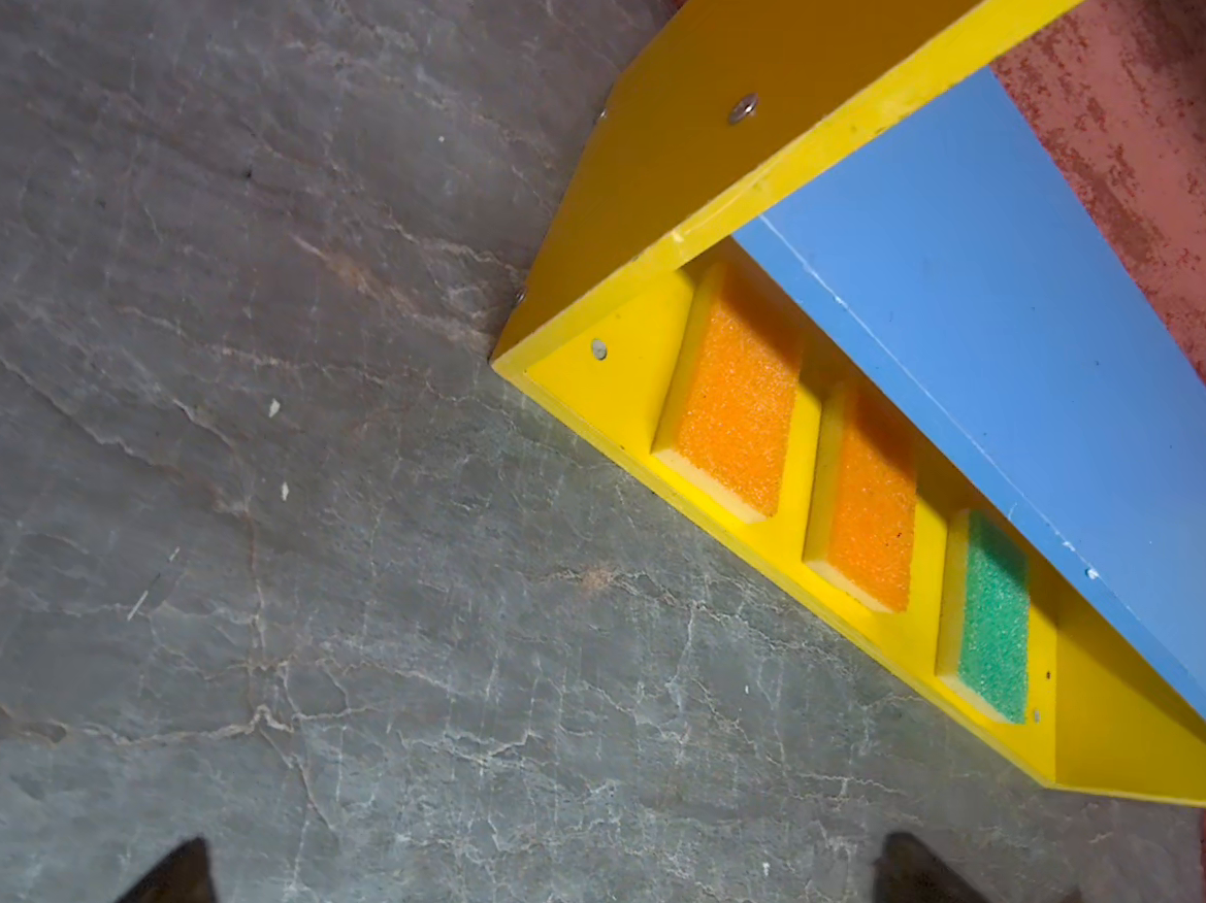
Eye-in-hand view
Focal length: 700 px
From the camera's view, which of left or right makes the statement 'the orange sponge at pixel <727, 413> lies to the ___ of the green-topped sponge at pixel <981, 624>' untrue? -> Right
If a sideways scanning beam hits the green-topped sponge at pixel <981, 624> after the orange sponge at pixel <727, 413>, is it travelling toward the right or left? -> Right
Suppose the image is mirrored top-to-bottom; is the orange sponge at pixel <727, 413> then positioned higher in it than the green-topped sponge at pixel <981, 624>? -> No
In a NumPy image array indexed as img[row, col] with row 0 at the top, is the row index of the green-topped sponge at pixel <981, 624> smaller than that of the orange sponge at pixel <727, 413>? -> No
